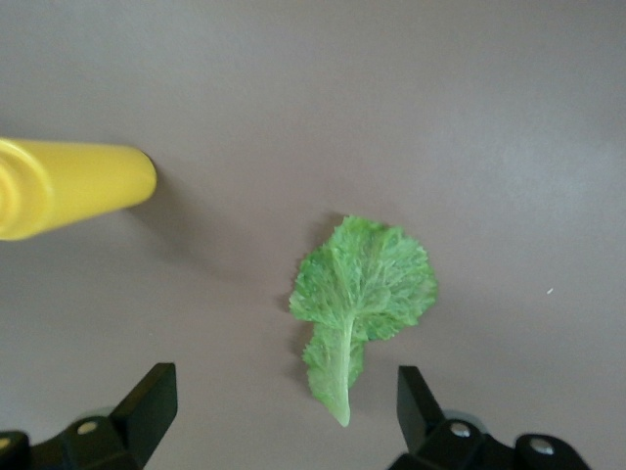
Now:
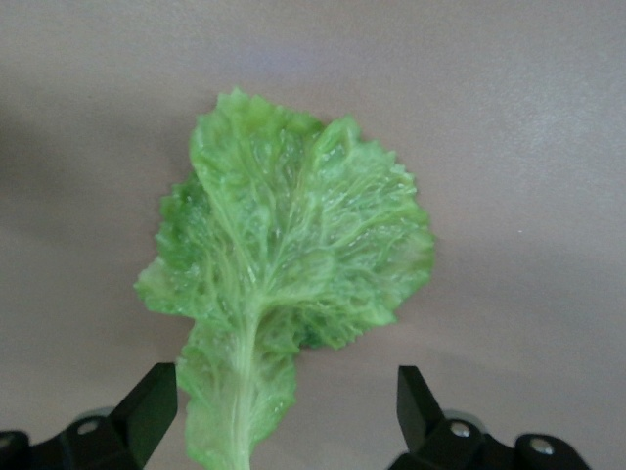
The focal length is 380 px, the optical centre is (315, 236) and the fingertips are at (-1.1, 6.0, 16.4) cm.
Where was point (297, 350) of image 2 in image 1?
[367, 339]
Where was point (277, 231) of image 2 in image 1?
[363, 278]
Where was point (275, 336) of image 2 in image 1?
[357, 332]
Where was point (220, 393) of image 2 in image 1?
[331, 362]
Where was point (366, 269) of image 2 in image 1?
[404, 297]
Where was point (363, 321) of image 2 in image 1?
[402, 324]
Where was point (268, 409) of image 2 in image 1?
[351, 373]
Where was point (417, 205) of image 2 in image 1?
[428, 265]
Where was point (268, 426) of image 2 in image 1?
[351, 382]
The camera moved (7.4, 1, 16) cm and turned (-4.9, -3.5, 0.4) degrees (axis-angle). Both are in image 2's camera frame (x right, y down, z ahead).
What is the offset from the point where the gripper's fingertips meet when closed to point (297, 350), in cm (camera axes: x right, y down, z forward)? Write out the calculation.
Match in image 1: (367, 339)
Lens distortion: small
With the camera's turn undone = (367, 339) rotated by (4.9, 3.5, -0.4) degrees = (390, 305)
Disparity in x = 390 - 297 = 93 px
Pixels from centre = 390 - 315 = 75 px
Depth = (focal length * move right - pixels from centre * move ahead) / disparity = (380 * 7.4 - 75 * 16) / 93 = (2812 - 1200) / 93 = 1612 / 93 = 17.3 cm
Right of the camera = (x - centre x) * depth / focal length = (297 - 315) * 17.3 / 380 = -0.8 cm
Down from the camera = (y - centre y) * depth / focal length = (350 - 236) * 17.3 / 380 = 5.2 cm
From the fingertips = (right, down, depth) - fingertips = (-0.8, 5.2, 17.3) - (-1.1, 6.0, 16.4) = (0.3, -0.8, 0.9) cm
Would the fingertips close on that exact spot? maybe
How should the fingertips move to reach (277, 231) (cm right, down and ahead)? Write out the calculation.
Match in image 1: (363, 278)
Lens distortion: small
With the camera's turn undone = (363, 278) rotated by (4.9, 3.5, -0.4) degrees = (387, 245)
Disparity in x = 387 - 277 = 110 px
Pixels from centre = 387 - 315 = 72 px
Depth = (focal length * move right - pixels from centre * move ahead) / disparity = (380 * 7.4 - 72 * 16) / 110 = (2812 - 1152) / 110 = 1660 / 110 = 15.1 cm
Right of the camera = (x - centre x) * depth / focal length = (277 - 315) * 15.1 / 380 = -1.5 cm
Down from the camera = (y - centre y) * depth / focal length = (231 - 236) * 15.1 / 380 = -0.2 cm
From the fingertips = (right, down, depth) - fingertips = (-1.5, -0.2, 15.1) - (-1.1, 6.0, 16.4) = (-0.4, -6.2, -1.3) cm
Would the fingertips close on that exact spot? no
